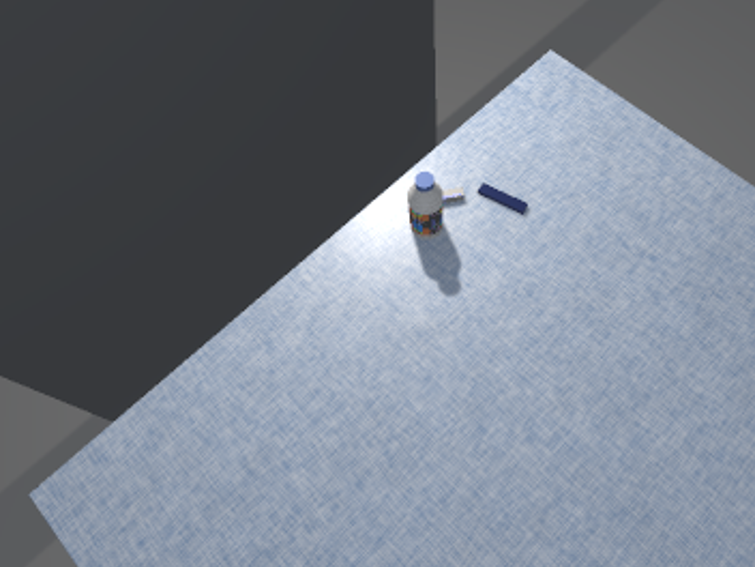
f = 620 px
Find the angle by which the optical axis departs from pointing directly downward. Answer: 24 degrees.
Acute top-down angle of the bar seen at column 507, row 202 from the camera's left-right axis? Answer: 32 degrees.
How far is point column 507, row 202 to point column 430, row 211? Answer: 0.17 m.
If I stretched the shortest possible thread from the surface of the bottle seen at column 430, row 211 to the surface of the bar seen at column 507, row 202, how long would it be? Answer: 0.08 m.
